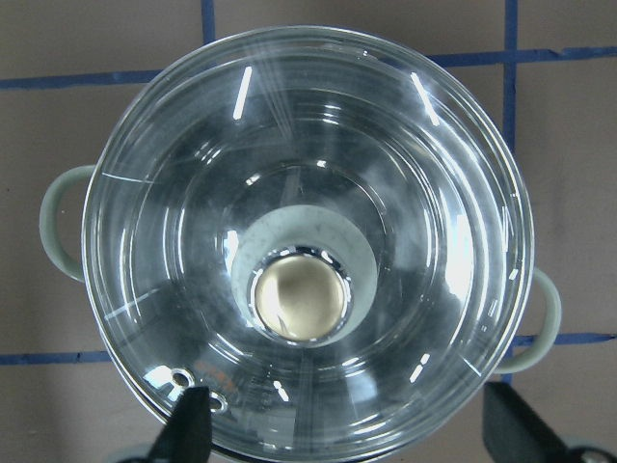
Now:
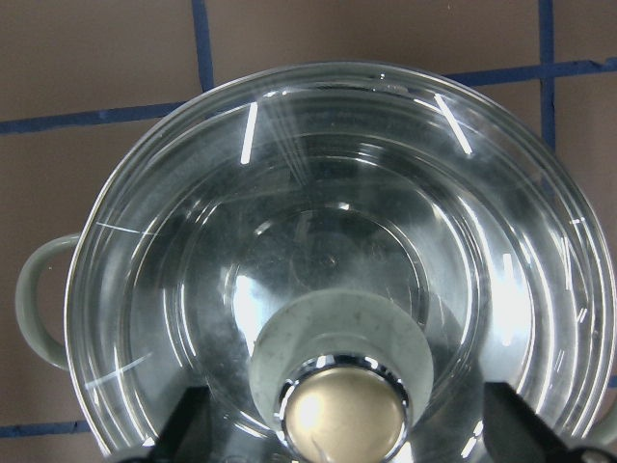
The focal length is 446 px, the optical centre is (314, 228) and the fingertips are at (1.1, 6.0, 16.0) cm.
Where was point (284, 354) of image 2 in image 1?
[259, 256]
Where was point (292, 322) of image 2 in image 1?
[266, 230]
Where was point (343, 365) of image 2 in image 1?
[302, 254]
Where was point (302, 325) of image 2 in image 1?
[274, 233]
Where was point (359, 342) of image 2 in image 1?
[316, 242]
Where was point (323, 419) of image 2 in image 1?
[284, 295]
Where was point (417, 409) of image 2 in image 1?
[362, 304]
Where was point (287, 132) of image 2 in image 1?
[274, 86]
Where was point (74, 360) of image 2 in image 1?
[87, 267]
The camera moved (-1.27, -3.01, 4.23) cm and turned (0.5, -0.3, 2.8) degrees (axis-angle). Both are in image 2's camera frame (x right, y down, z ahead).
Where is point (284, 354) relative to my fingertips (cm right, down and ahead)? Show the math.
Match in image 1: (259, 256)
Lens distortion: small
With the camera's turn undone = (259, 256) rotated by (-0.5, 0.3, -2.8) degrees = (263, 262)
Shift in y = 262 - 354 = -92 px
Pixels from centre = 262 - 228 = 34 px
Depth = (focal length * move down - pixels from centre * move ahead) / shift = (446 * (-3.01) - 34 * 4.23) / (-92) = (-1342.46 - 143.82) / (-92) = -1486.28 / (-92) = 16.2 cm
Right of the camera = (x - centre x) * depth / focal length = (284 - 314) * 16.2 / 446 = -1.1 cm
Down from the camera = (y - centre y) * depth / focal length = (354 - 228) * 16.2 / 446 = 4.6 cm
From the fingertips = (right, down, depth) - fingertips = (-1.1, 4.6, 16.2) - (1.1, 6.0, 16.0) = (-2.2, -1.4, 0.2) cm
Between the fingers? maybe
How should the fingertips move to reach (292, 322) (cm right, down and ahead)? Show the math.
Match in image 1: (266, 230)
Lens distortion: small
With the camera's turn undone = (266, 230) rotated by (-0.5, 0.3, -2.8) degrees = (269, 236)
Shift in y = 236 - 322 = -86 px
Pixels from centre = 236 - 228 = 8 px
Depth = (focal length * move down - pixels from centre * move ahead) / shift = (446 * (-3.01) - 8 * 4.23) / (-86) = (-1342.46 - 33.84) / (-86) = -1376.3 / (-86) = 16.0 cm
Right of the camera = (x - centre x) * depth / focal length = (292 - 314) * 16.0 / 446 = -0.8 cm
Down from the camera = (y - centre y) * depth / focal length = (322 - 228) * 16.0 / 446 = 3.4 cm
From the fingertips = (right, down, depth) - fingertips = (-0.8, 3.4, 16.0) - (1.1, 6.0, 16.0) = (-1.9, -2.6, 0.0) cm
Between the fingers? no
